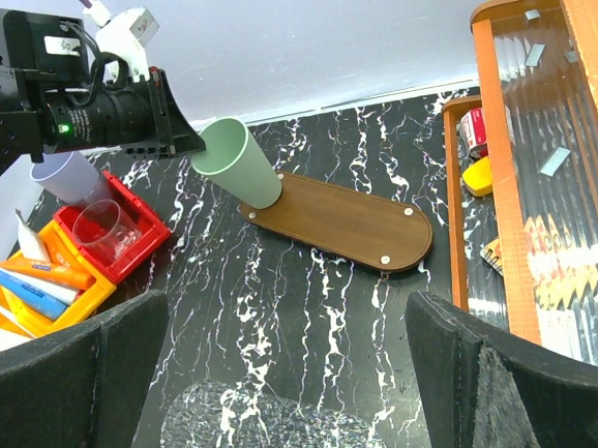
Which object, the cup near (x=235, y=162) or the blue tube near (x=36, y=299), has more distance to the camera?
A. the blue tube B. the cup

A

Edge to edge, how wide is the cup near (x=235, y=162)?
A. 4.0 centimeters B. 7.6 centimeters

B

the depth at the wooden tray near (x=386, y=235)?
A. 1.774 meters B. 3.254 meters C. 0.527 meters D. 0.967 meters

C

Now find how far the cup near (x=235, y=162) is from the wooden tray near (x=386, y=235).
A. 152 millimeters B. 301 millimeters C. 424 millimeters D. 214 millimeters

D

